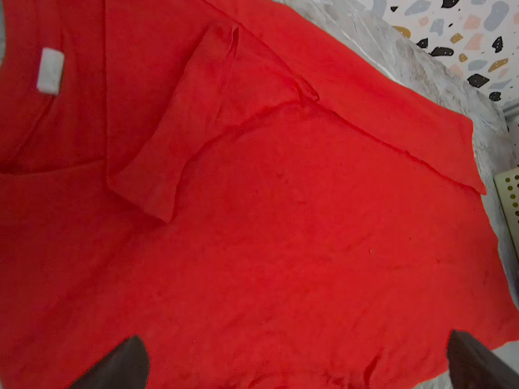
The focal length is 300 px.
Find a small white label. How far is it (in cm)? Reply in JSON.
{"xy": [49, 69], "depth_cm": 18.9}
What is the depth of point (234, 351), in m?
0.210
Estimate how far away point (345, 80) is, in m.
0.376
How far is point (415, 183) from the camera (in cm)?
40.8
